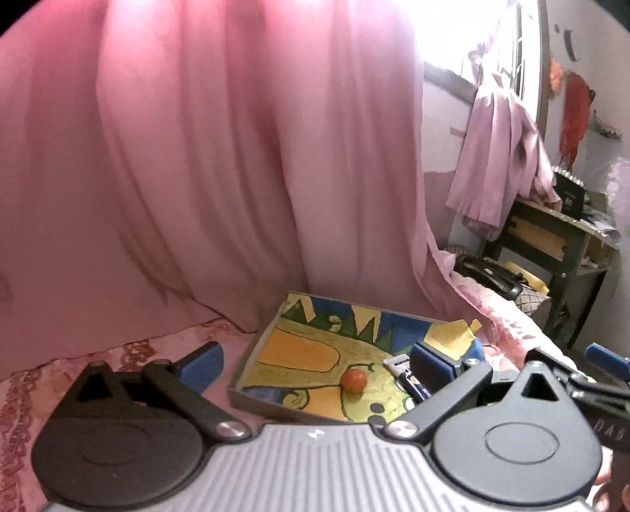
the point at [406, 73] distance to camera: 37.8 centimetres
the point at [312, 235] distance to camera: 49.1 centimetres
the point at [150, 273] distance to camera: 45.0 centimetres
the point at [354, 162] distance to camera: 47.2 centimetres
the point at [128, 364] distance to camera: 31.6 centimetres
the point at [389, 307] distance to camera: 57.7 centimetres
